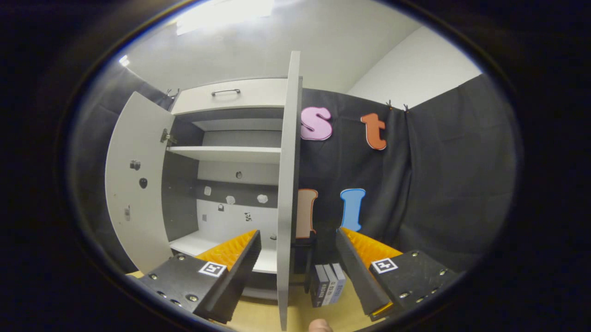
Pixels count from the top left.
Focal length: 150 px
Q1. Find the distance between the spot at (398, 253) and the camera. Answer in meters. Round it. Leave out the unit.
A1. 0.08

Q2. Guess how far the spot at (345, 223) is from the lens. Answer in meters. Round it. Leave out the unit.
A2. 0.66

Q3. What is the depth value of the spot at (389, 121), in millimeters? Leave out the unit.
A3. 743

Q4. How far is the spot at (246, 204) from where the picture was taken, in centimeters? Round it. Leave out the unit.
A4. 67

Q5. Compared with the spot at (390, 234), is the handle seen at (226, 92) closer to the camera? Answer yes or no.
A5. yes

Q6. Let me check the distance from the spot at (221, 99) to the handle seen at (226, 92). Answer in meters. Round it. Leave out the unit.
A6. 0.04

